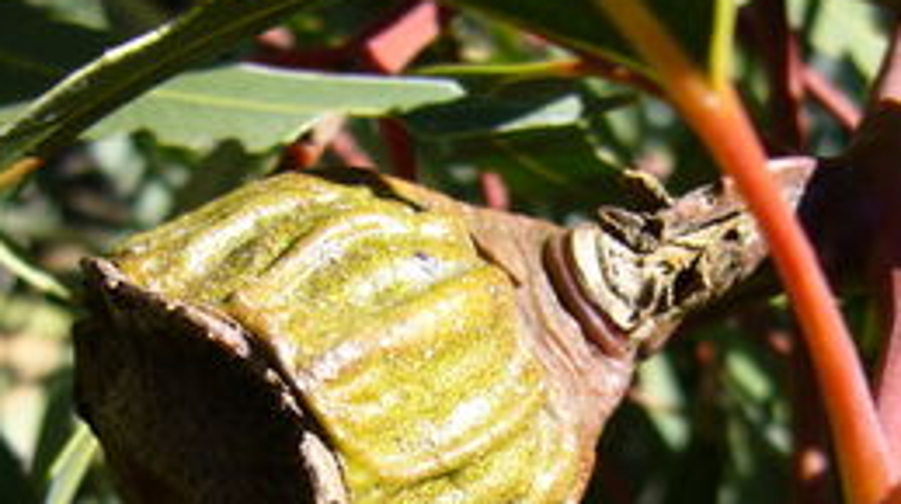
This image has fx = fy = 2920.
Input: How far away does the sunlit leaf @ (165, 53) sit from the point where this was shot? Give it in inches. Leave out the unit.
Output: 9
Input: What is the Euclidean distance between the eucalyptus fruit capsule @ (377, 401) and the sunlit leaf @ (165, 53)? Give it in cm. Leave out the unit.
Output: 4
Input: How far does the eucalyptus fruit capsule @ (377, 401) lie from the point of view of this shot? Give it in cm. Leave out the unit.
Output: 20
